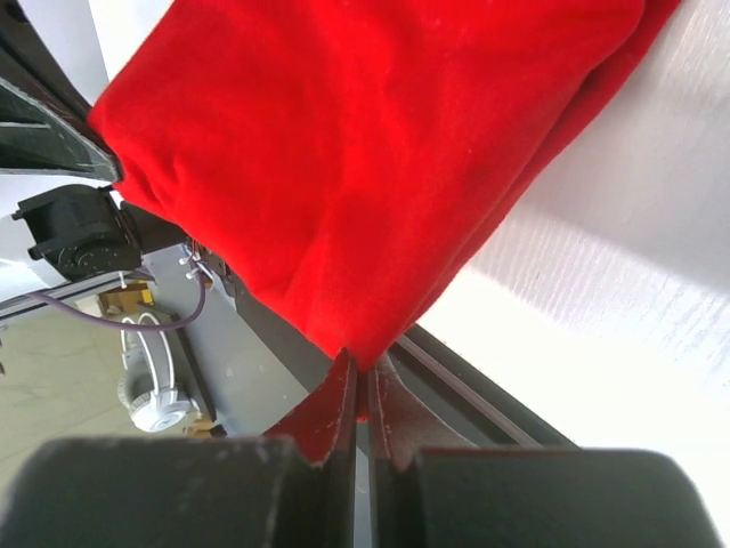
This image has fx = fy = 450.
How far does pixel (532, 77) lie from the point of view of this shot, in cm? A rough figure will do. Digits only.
14
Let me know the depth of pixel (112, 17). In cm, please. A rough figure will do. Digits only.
50
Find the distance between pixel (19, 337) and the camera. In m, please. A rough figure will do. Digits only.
2.88
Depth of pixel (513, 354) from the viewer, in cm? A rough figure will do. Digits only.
23
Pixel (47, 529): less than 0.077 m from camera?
Yes.
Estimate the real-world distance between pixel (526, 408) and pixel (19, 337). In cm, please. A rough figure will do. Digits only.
355
